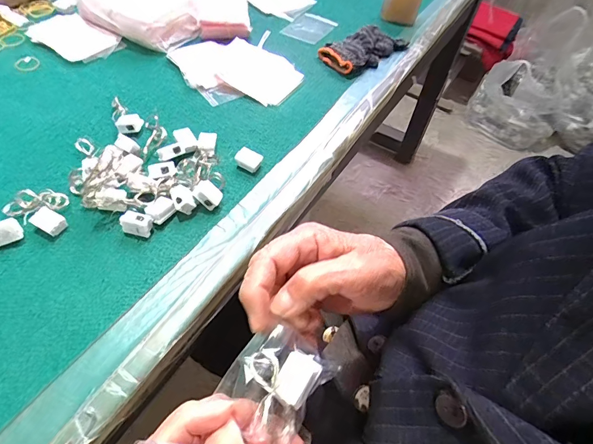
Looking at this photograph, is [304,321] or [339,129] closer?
[304,321]

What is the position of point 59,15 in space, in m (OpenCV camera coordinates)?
(-0.377, -0.329, 0.591)

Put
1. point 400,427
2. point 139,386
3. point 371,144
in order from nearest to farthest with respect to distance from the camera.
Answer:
point 400,427 < point 139,386 < point 371,144

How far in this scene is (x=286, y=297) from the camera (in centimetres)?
22.8

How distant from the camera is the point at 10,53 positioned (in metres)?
0.529

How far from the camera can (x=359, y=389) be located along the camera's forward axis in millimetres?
327

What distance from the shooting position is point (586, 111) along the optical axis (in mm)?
1255

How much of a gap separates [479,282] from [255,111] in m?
0.358

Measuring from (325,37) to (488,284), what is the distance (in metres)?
0.530

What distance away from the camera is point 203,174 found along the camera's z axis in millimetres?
408

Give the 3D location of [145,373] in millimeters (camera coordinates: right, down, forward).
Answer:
(-118, 118, 292)

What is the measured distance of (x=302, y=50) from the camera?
59.8 cm

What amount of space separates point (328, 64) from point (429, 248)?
40.5 centimetres

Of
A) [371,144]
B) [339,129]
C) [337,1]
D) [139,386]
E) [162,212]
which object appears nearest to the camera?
[139,386]

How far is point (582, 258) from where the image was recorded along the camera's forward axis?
0.561 feet

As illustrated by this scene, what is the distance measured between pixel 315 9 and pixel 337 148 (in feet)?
1.198

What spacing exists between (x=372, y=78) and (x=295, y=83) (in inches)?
4.61

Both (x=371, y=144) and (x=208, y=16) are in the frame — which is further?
(x=371, y=144)

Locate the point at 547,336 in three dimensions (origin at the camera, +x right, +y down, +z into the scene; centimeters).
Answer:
(11.4, 5.2, 17.2)

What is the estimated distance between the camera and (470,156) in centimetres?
136.2

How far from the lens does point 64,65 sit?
520 mm

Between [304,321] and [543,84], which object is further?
[543,84]

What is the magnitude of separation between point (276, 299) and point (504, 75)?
4.579 ft
